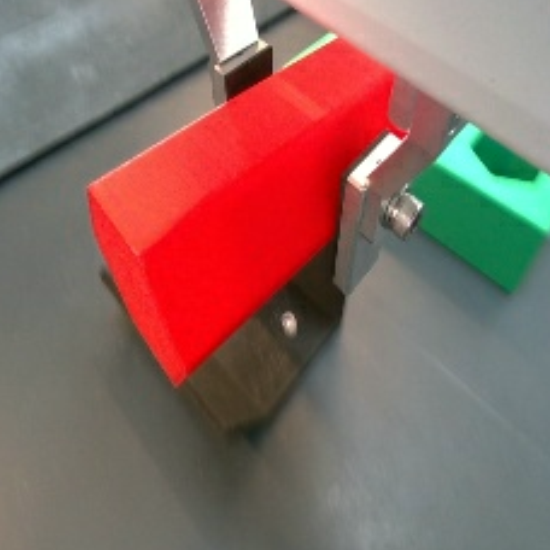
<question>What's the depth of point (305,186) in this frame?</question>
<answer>124 mm</answer>
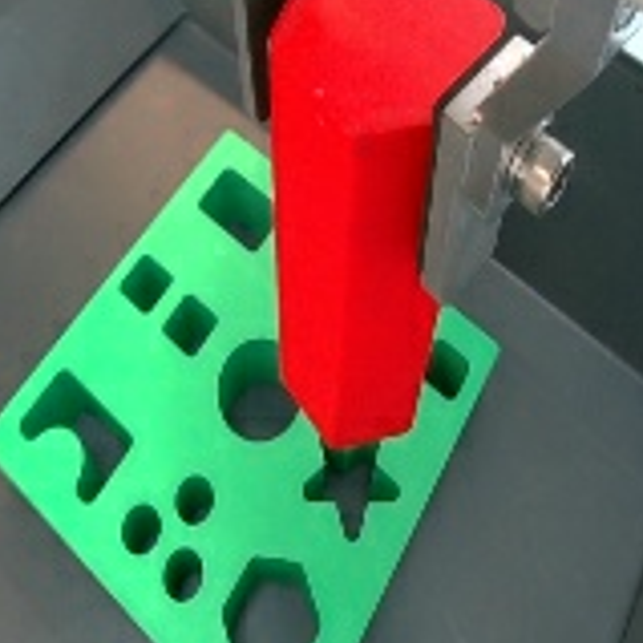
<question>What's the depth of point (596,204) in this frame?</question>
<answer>422 mm</answer>
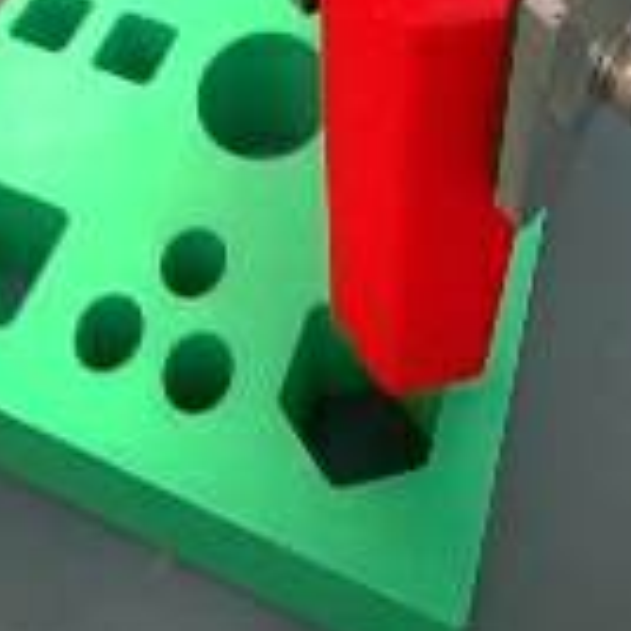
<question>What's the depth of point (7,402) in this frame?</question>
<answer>235 mm</answer>
